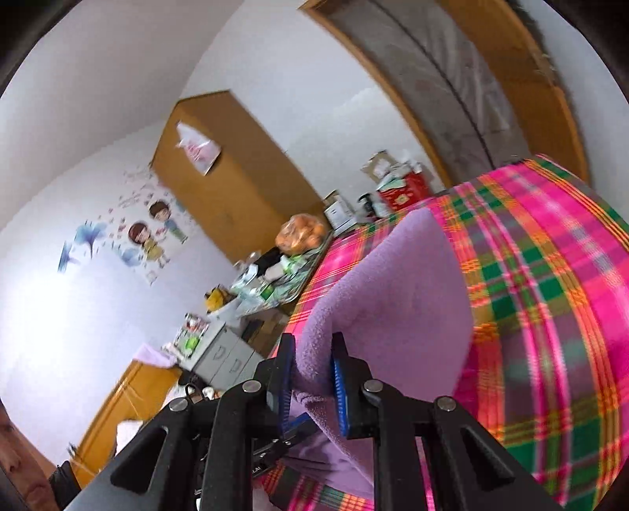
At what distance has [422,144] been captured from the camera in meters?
1.32

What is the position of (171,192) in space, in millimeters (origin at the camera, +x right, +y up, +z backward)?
(-1250, 753, -1805)

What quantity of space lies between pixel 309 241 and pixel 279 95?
3.973ft

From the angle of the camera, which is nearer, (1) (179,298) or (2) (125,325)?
(2) (125,325)

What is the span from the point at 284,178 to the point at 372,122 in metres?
0.76

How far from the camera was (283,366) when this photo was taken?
91 millimetres

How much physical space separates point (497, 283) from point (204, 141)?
161.3cm

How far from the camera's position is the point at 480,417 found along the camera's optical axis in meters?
0.16

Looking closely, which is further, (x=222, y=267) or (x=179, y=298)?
(x=222, y=267)

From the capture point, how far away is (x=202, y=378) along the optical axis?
124.8cm

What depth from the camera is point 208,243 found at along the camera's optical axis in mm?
2008

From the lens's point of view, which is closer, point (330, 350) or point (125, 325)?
point (330, 350)

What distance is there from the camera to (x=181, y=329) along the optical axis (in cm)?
159.2

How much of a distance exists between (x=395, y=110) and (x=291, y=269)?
1234mm

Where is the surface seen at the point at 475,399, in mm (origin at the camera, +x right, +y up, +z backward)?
(166, -125, -181)

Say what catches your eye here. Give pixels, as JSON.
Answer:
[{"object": "garment", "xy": [393, 299]}]

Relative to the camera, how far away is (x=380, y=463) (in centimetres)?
4.6

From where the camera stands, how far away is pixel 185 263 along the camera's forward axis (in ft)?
5.96
